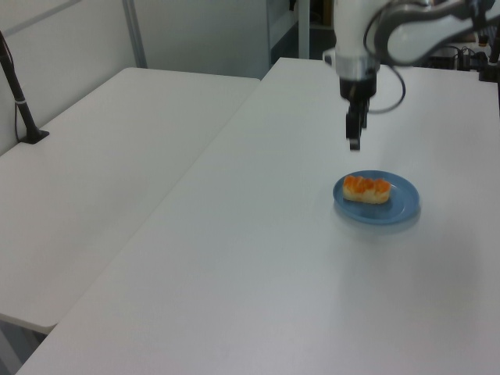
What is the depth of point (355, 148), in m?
1.025
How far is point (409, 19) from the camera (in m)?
0.775
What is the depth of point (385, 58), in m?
0.835
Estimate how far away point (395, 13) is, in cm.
79.3
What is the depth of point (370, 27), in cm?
87.8
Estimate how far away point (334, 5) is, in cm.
88.4
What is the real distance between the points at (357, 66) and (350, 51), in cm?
3.4
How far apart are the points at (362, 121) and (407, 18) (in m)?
0.264
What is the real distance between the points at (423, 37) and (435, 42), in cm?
2.4
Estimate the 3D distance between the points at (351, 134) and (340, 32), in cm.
21.1
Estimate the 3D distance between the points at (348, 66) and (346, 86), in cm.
5.1
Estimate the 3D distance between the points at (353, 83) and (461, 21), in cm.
24.1
